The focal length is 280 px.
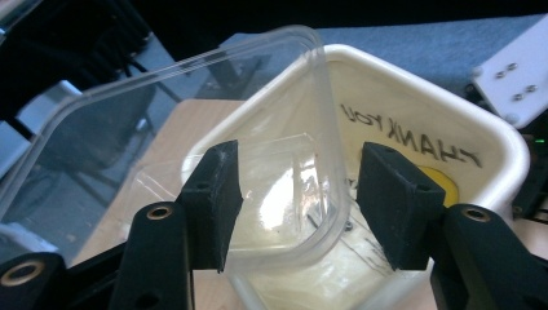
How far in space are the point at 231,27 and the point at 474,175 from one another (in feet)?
4.758

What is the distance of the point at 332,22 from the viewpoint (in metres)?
1.243

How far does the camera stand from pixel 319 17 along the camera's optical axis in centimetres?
123.8

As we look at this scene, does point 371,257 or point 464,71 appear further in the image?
point 464,71

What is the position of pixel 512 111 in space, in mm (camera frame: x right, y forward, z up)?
(147, 171, 27)

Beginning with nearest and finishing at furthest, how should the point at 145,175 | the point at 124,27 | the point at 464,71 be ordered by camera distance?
the point at 145,175, the point at 464,71, the point at 124,27

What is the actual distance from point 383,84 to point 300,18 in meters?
1.214

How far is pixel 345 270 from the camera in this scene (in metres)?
0.258

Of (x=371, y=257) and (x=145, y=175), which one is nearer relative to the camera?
(x=371, y=257)

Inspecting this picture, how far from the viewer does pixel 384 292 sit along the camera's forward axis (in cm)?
11.9

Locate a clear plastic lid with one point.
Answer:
[195, 97]

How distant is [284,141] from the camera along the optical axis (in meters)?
0.248

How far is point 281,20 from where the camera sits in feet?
4.265

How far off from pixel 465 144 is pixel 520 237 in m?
0.135

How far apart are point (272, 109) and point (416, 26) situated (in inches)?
51.64

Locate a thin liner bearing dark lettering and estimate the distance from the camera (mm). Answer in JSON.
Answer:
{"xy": [415, 129], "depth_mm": 193}

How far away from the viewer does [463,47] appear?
1.099 m

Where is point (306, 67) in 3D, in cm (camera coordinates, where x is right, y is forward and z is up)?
(2.6, 22.2, 6.9)

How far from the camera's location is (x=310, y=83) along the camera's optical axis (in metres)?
0.230
